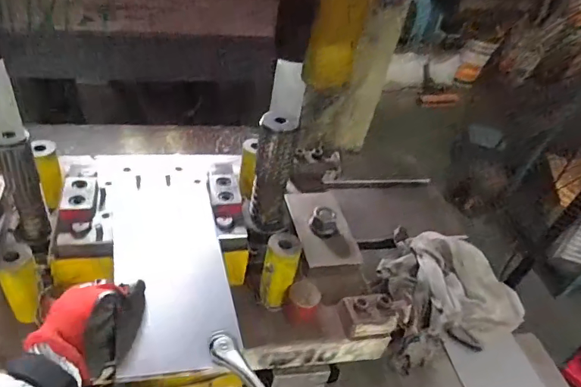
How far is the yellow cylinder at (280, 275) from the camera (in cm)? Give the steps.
Opposite edges: (288, 232), (270, 309)
True size ≈ 9.8 cm
Size in the image = √((288 - 270)² + (309 - 232)²) = 79 px
Focal length ≈ 460 px
Depth = focal length × true size / size in the image = 460 × 9.8 / 79 = 57.1 cm
